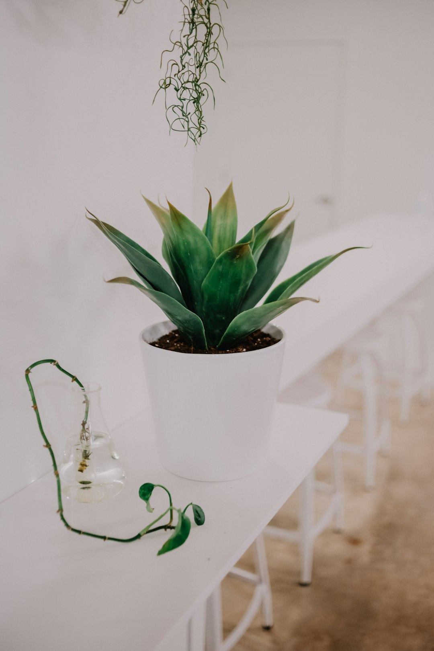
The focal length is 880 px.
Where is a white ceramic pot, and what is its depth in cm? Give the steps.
Location: (211, 407)
Edges: (168, 321), (237, 478)
Size in pixels = sqrt((237 - 168)**2 + (478 - 321)**2) = 171 px
True size ~ 21.9 cm
Distance = focal length * true size / size in pixels = 880 * 21.9 / 171 = 112.7 cm
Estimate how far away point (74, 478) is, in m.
1.105
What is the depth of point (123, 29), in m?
1.197
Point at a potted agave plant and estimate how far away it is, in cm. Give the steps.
Location: (213, 334)
Edges: (213, 480), (231, 183)
Size in pixels = sqrt((231 - 213)**2 + (480 - 183)**2) = 298 px
True size ~ 38.0 cm
Distance = focal length * true size / size in pixels = 880 * 38.0 / 298 = 112.2 cm
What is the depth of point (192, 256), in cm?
111.6
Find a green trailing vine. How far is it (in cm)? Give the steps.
Location: (142, 490)
Edges: (25, 371), (179, 545)
Size in pixels = sqrt((179 - 25)**2 + (545 - 371)**2) = 232 px
True size ~ 26.5 cm
Distance = focal length * true size / size in pixels = 880 * 26.5 / 232 = 100.5 cm
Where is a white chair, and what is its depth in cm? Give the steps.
Location: (309, 486)
Edges: (309, 584), (315, 371)
Size in pixels = sqrt((315 - 309)**2 + (584 - 371)**2) = 213 px
True size ~ 51.0 cm
Distance = focal length * true size / size in pixels = 880 * 51.0 / 213 = 210.7 cm
